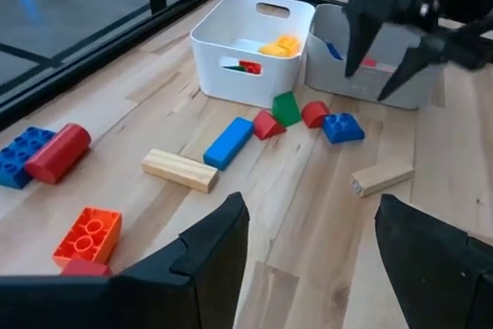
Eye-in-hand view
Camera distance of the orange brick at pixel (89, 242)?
Approximately 26.2 cm

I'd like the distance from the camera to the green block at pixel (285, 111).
Approximately 41.8 cm

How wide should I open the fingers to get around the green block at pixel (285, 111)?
Approximately 3.4 cm

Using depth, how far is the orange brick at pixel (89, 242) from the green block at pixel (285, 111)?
Approximately 25.7 cm

